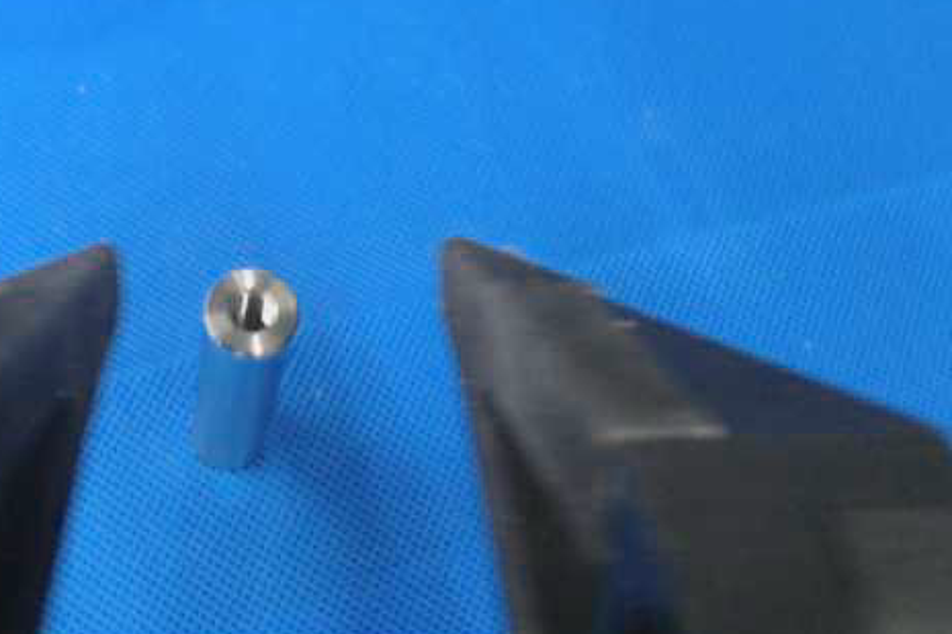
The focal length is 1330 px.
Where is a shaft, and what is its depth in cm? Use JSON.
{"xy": [236, 369], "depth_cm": 16.8}
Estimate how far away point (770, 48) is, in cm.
25.3
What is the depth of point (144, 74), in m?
0.236
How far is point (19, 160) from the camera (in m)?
0.225
